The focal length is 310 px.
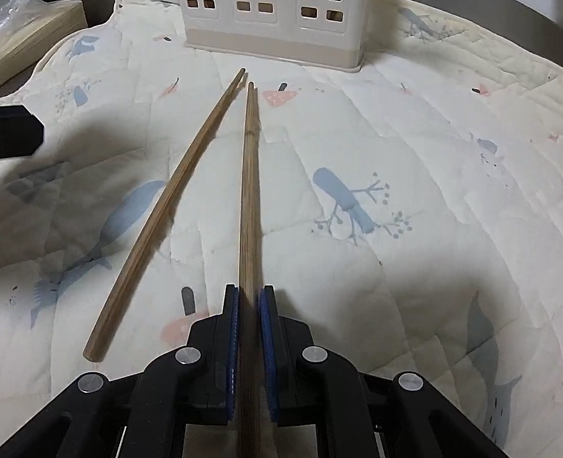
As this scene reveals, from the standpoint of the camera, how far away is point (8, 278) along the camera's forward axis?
12.1cm

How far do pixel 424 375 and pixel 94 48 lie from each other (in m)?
0.449

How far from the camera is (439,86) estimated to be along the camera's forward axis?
0.835ft

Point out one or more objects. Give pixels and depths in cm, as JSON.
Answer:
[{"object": "wooden chopstick", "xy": [249, 196], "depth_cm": 15.7}, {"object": "quilted mat", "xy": [449, 186], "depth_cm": 17.4}]

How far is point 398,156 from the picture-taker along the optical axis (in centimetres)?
18.8

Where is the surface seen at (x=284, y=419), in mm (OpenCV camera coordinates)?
(2, 48, 69)

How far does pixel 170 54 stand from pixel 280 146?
0.643 ft

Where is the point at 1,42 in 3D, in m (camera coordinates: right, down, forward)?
(-0.429, -0.294, 0.273)

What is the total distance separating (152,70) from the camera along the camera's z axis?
25.6 centimetres

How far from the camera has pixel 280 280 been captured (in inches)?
5.27

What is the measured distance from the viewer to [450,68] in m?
0.271

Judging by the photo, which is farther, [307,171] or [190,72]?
[190,72]

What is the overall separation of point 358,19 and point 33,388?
0.327 metres

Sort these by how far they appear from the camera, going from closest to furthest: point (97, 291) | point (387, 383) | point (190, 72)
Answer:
point (387, 383) < point (97, 291) < point (190, 72)

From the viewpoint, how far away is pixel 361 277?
136mm

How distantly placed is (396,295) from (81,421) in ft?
0.411

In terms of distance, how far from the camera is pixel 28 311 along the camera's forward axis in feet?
0.369

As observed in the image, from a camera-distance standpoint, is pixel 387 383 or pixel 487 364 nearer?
pixel 387 383
